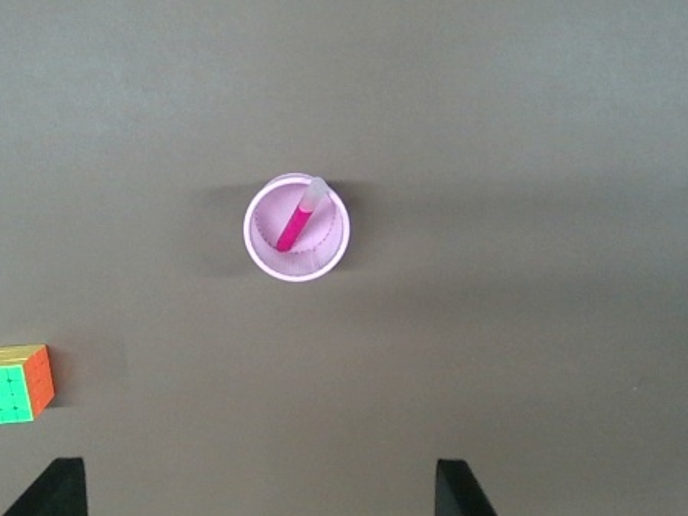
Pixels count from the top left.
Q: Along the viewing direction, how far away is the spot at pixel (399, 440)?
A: approximately 26 inches
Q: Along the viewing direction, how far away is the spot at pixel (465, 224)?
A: approximately 24 inches
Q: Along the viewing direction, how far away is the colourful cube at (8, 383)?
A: approximately 21 inches
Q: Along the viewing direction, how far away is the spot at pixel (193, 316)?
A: approximately 24 inches
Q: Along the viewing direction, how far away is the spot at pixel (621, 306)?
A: approximately 26 inches
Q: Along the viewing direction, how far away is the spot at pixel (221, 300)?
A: approximately 24 inches
